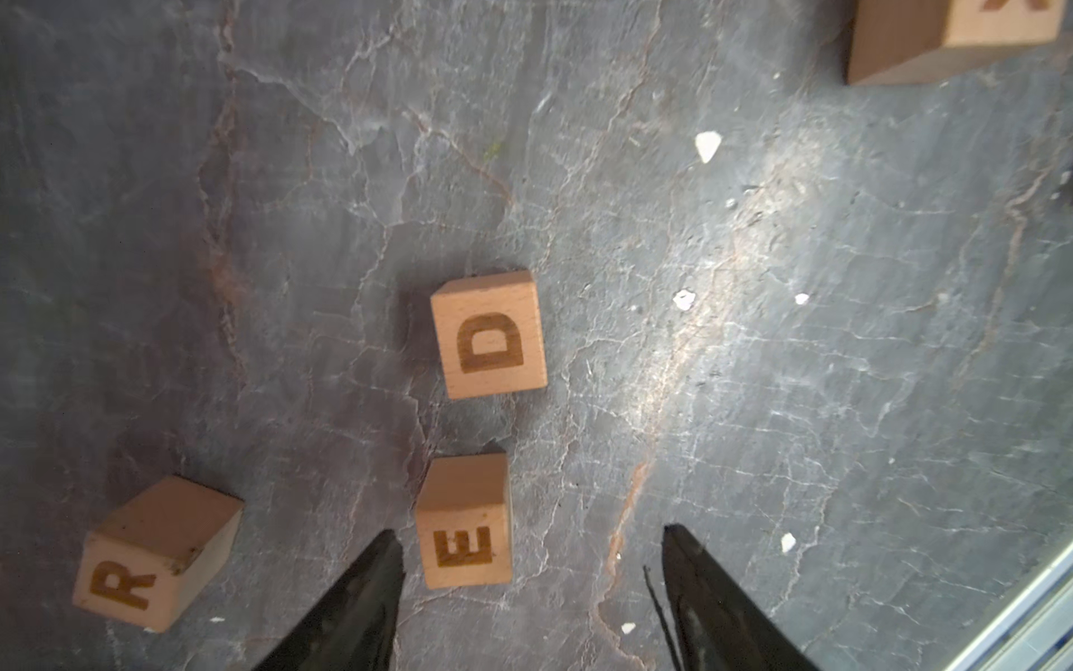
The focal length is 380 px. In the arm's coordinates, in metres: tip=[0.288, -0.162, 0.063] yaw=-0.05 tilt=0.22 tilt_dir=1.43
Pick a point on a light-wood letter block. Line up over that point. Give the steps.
Light-wood letter block: pixel (464, 499)
Going straight down, the gripper lands at: (529, 431)
Offset right in the picture ≈ -0.023 m
Offset up in the picture ≈ -0.009 m
Picture right, in the arm's axes = (cos(yaw), sin(yaw)) = (cos(-0.05), sin(-0.05)) = (0.999, -0.050)
Picture up, in the arm's axes = (-sin(yaw), cos(yaw)) = (0.050, 0.999)
Move = offset right × picture right + offset up × picture up = -0.023 × (0.999, -0.050) + (-0.009) × (0.050, 0.999) = (-0.023, -0.008) m
New position = tip + move = (0.288, -0.162) + (-0.023, -0.008) = (0.265, -0.170) m
Length of the move = √((-0.023)² + (-0.008)²) = 0.024 m
Lined up to begin with (within 0.02 m)? 0.024 ≥ 0.02, so no
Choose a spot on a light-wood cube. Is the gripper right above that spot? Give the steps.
Light-wood cube: pixel (158, 548)
Going straight down, the gripper lands at: (529, 431)
Offset right in the picture ≈ -0.126 m
Offset up in the picture ≈ -0.024 m
Picture right, in the arm's axes = (cos(yaw), sin(yaw)) = (cos(-0.05), sin(-0.05)) = (0.999, -0.050)
Picture up, in the arm's axes = (-sin(yaw), cos(yaw)) = (0.050, 0.999)
Move = offset right × picture right + offset up × picture up = -0.126 × (0.999, -0.050) + (-0.024) × (0.050, 0.999) = (-0.127, -0.018) m
New position = tip + move = (0.288, -0.162) + (-0.127, -0.018) = (0.161, -0.180) m
Length of the move = √((-0.127)² + (-0.018)²) = 0.128 m
Lined up (within 0.02 m)? 0.128 ≥ 0.02, so no
